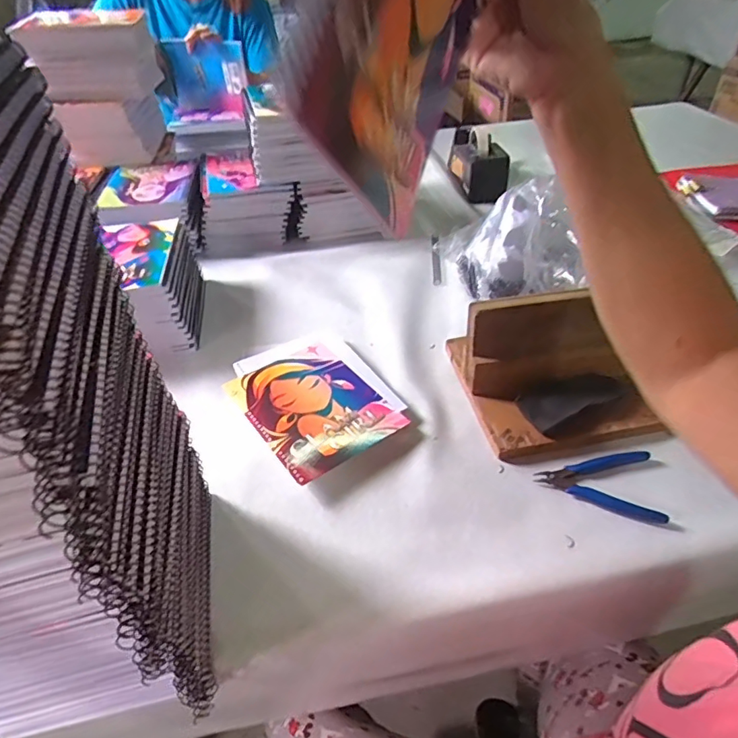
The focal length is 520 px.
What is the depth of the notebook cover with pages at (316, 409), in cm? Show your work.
Edge pixels: (276, 347), (358, 454)
Real size parallel to the image plane ≈ 16.8 cm
Apparent size = √((358 − 276)² + (454 − 347)²) = 135 px
Distance from the camera = focal length × real size ÷ apparent size = 520 × 16.8 ÷ 135 = 64.7 cm
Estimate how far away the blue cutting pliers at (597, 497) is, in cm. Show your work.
Edge pixels: (535, 474), (669, 521)
Real size parallel to the image plane ≈ 15.1 cm
Apparent size = √((669 − 535)² + (521 − 474)²) = 142 px
Distance from the camera = focal length × real size ÷ apparent size = 520 × 15.1 ÷ 142 = 55.3 cm
